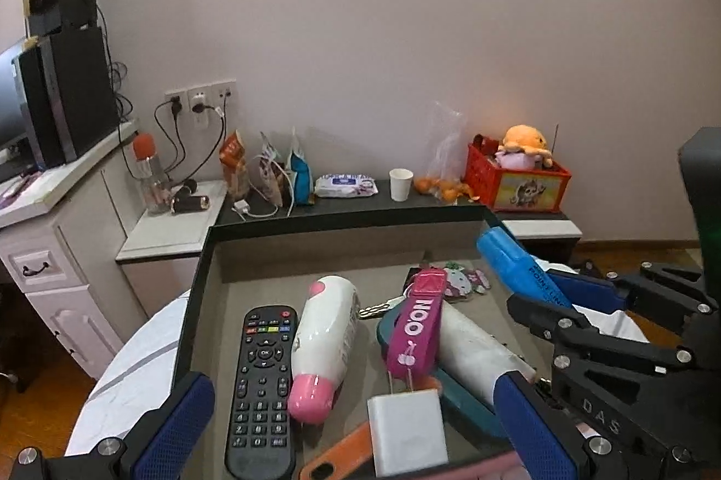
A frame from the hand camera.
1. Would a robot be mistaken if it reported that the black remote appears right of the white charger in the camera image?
Yes.
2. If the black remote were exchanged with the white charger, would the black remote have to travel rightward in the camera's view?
Yes.
